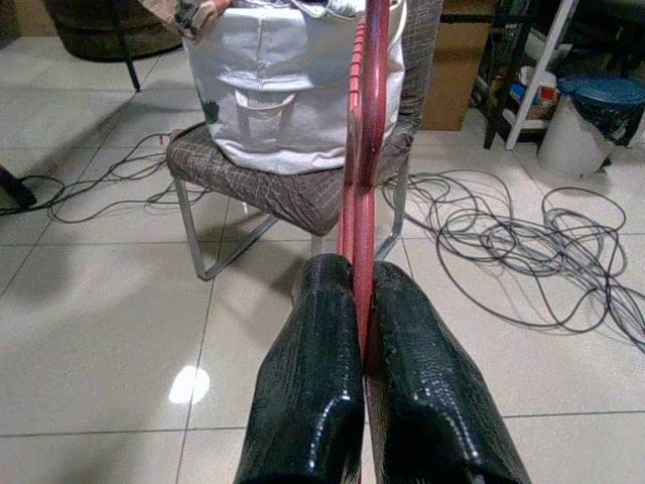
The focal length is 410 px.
camera range to the point at [256, 226] ... 46.1 inches.
measured depth of the point at [173, 19] ... 22.3 inches.
Euclidean the point at [637, 284]–the point at [256, 226] ... 39.6 inches.
closer one (the point at [325, 319], the point at [502, 105]) ... The point at [325, 319].
lens-to-point at [637, 284] distance ... 40.4 inches.
camera-to-point at [324, 149] distance ... 27.5 inches.
the point at [314, 32] z-depth ... 21.8 inches.
direct distance the point at [325, 319]–the point at [324, 149] ... 25.7 inches.
